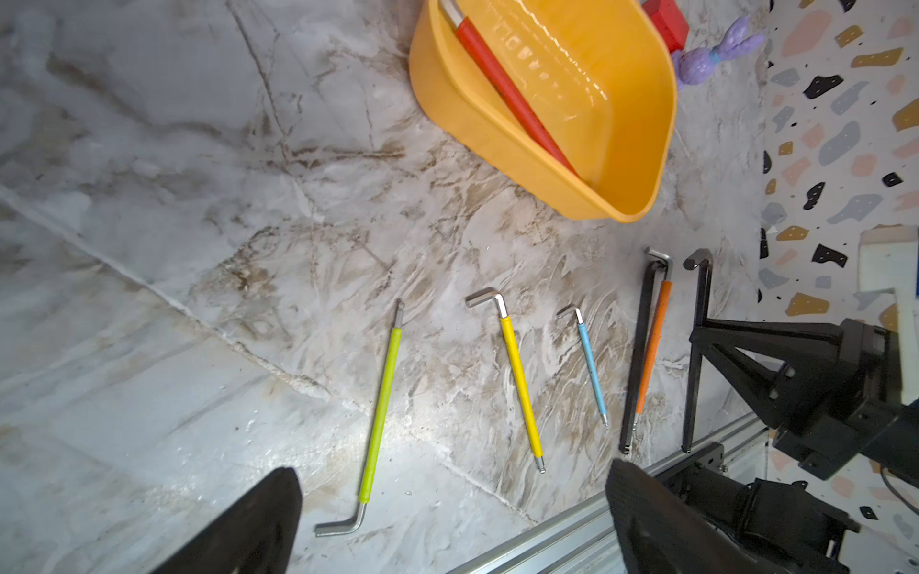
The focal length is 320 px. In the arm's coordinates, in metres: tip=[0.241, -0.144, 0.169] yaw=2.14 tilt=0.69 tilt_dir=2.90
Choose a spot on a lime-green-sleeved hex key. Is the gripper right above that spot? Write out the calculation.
Lime-green-sleeved hex key: at (346, 527)
Going straight down, the gripper lands at: (341, 372)
Offset right in the image ≈ 0.002 m
Offset up in the image ≈ -0.106 m
Image right, in the arm's axes = (cos(yaw), sin(yaw)) = (cos(2.14), sin(2.14)) = (-0.539, 0.842)
Image up, in the arm's axes = (-sin(yaw), cos(yaw)) = (-0.842, -0.539)
Move = offset right × image right + offset up × image up = 0.002 × (-0.539, 0.842) + (-0.106) × (-0.842, -0.539) = (0.088, 0.059) m
Goal = tip + move = (0.241, -0.144) + (0.088, 0.059) = (0.329, -0.085) m
Length of the move = √(0.088² + 0.059²) = 0.106 m
Lined up (within 0.02 m)? 0.106 ≥ 0.02, so no
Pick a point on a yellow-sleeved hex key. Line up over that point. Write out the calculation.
Yellow-sleeved hex key: at (489, 293)
Going straight down, the gripper lands at: (341, 372)
Offset right in the image ≈ 0.122 m
Offset up in the image ≈ 0.052 m
Image right, in the arm's axes = (cos(yaw), sin(yaw)) = (cos(2.14), sin(2.14)) = (-0.539, 0.842)
Image up, in the arm's axes = (-sin(yaw), cos(yaw)) = (-0.842, -0.539)
Move = offset right × image right + offset up × image up = 0.122 × (-0.539, 0.842) + 0.052 × (-0.842, -0.539) = (-0.110, 0.075) m
Goal = tip + move = (0.241, -0.144) + (-0.110, 0.075) = (0.131, -0.069) m
Length of the move = √((-0.110)² + 0.075²) = 0.133 m
Lined up before moving (within 0.02 m)? 0.133 ≥ 0.02, so no
